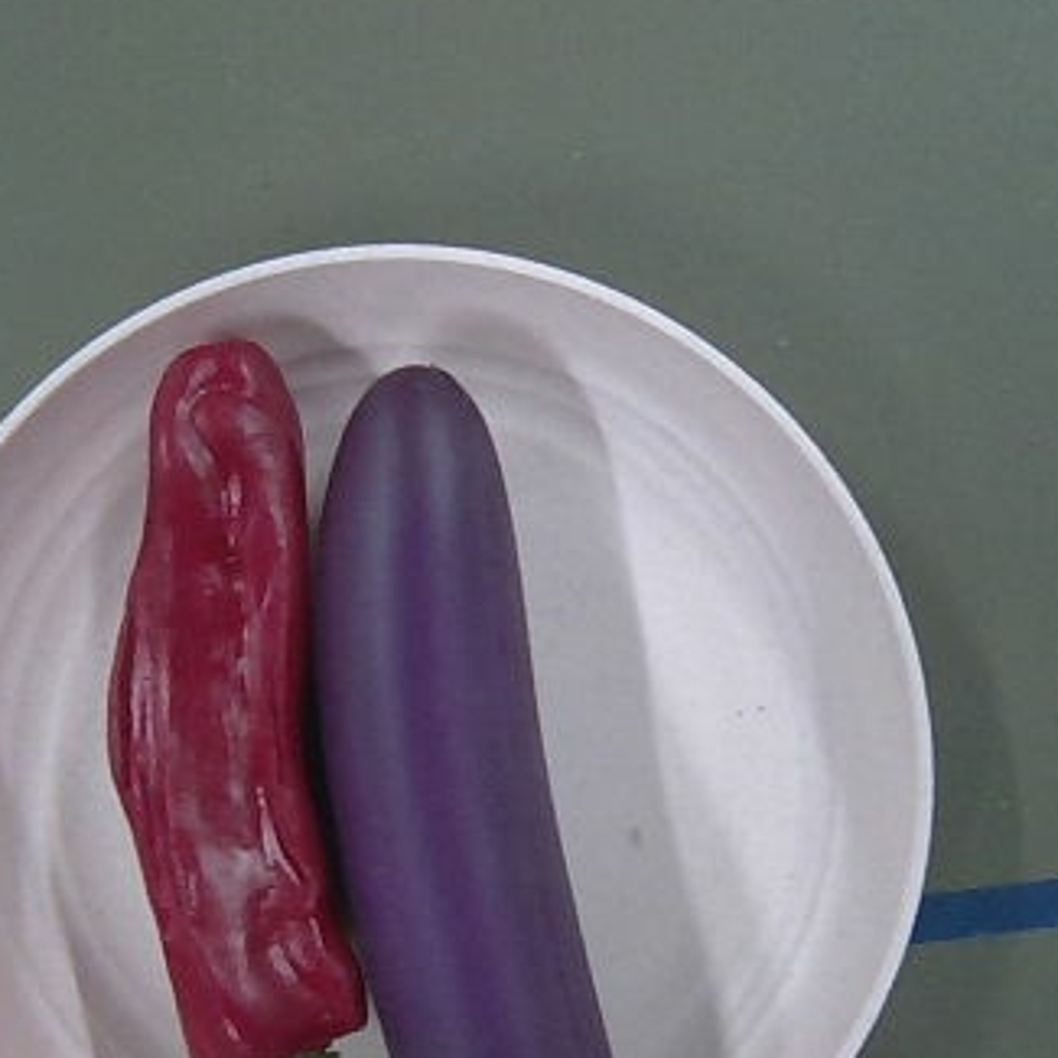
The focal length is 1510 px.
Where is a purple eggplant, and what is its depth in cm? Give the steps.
Position in the image: (437, 773)
Edge pixels: (365, 974), (577, 924)
Size in pixels = √((577 − 365)² + (974 − 924)²) = 218 px
Actual size ≈ 3.9 cm
Distance = focal length × actual size ÷ size in pixels = 1510 × 3.9 ÷ 218 = 27.0 cm
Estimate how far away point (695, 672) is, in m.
0.305
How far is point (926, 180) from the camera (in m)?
0.313
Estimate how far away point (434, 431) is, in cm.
27.6
